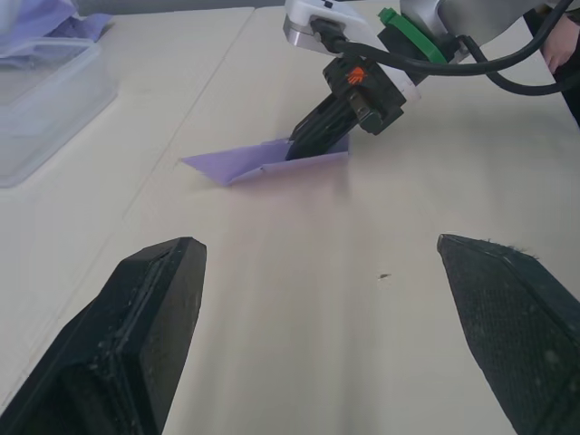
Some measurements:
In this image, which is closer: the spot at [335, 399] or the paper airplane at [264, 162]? the spot at [335, 399]
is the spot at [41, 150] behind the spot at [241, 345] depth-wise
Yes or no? yes
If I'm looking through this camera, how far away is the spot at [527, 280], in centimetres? 6.6 centimetres
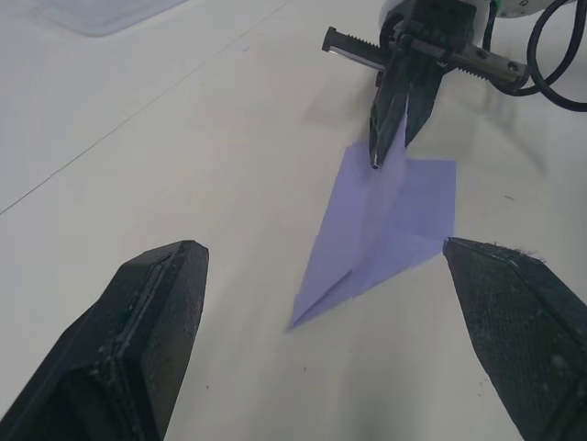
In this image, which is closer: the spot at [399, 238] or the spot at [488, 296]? the spot at [488, 296]
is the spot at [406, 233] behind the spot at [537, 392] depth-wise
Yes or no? yes
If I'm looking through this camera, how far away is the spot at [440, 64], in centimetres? 21.1 centimetres
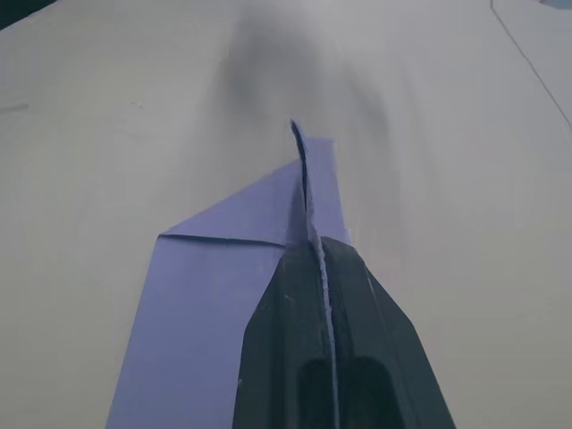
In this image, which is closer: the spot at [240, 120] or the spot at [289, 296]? the spot at [289, 296]
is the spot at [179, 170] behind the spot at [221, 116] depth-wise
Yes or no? no
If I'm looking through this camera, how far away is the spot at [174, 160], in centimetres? 15.8 centimetres
